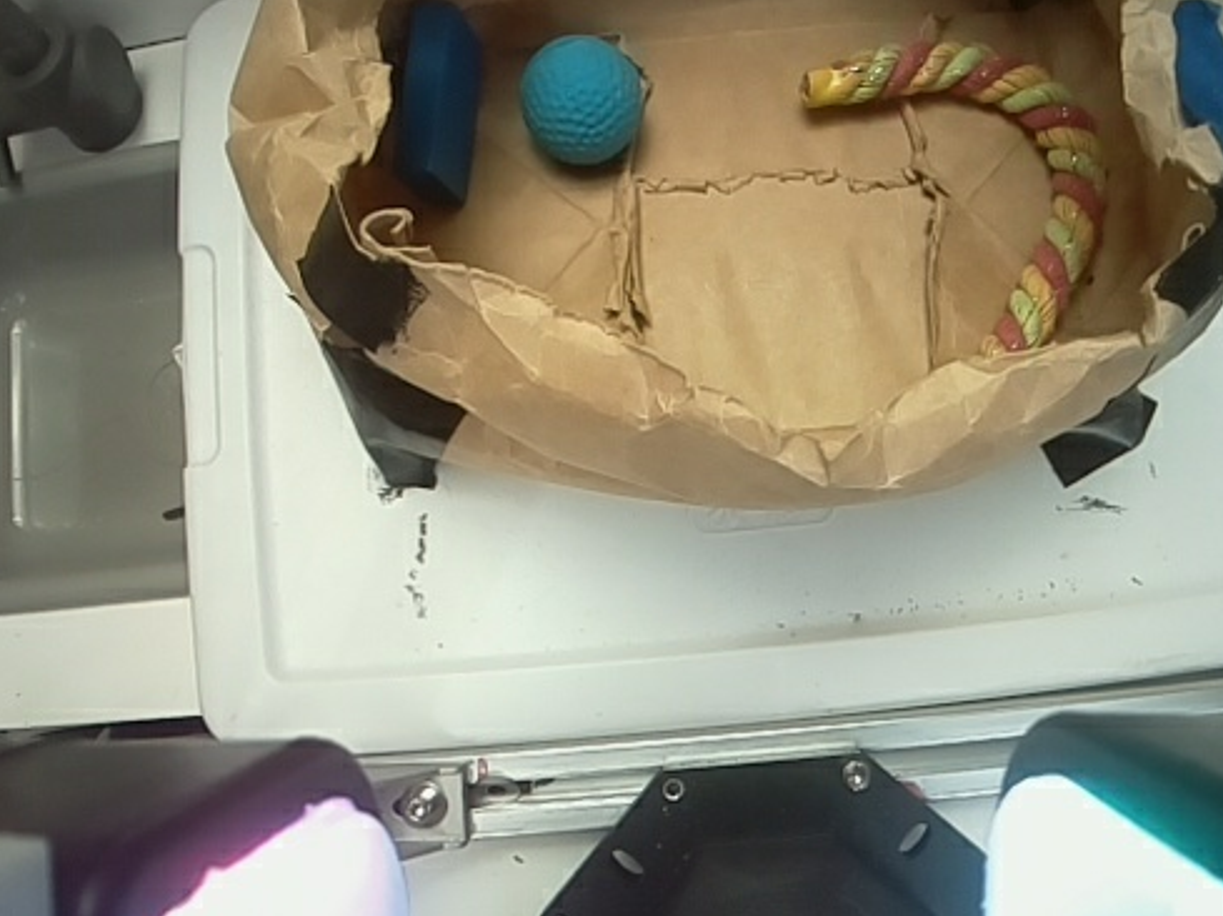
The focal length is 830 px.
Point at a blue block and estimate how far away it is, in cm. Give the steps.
Pixel: (441, 93)
Endpoints: (430, 202), (448, 2)
Apparent span = √((448 - 430)² + (202 - 2)²) = 201 px
True span ≈ 6.9 cm
Distance = focal length · true span / apparent span = 830 · 6.9 / 201 = 28.5 cm
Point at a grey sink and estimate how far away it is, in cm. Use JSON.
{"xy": [28, 436], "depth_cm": 32.6}
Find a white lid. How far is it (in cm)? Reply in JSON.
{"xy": [779, 589], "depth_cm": 28.2}
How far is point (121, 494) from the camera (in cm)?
31.9
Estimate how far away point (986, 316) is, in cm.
28.4
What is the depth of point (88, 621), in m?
0.296
